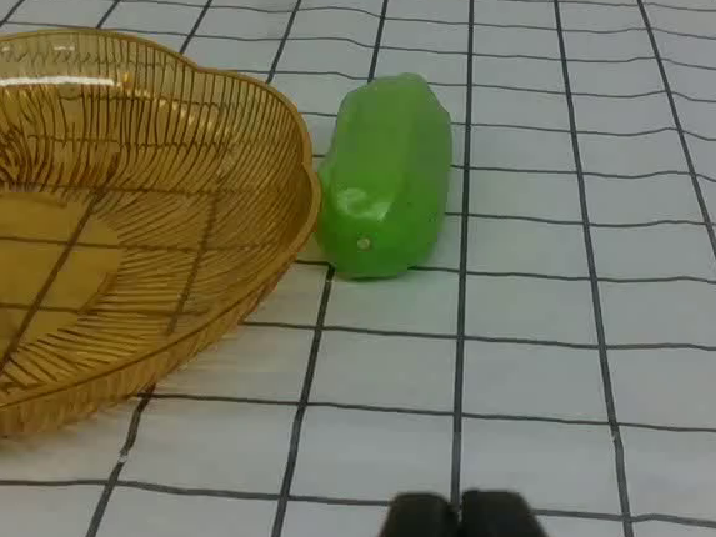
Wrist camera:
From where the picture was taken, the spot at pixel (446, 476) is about 32.3 centimetres away.
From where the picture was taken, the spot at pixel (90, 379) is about 30.8 centimetres away.
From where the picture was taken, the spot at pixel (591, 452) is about 33.1 centimetres away.
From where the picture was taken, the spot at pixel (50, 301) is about 39.3 centimetres away.
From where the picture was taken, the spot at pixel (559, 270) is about 41.2 centimetres away.
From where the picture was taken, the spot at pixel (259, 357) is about 36.9 centimetres away.
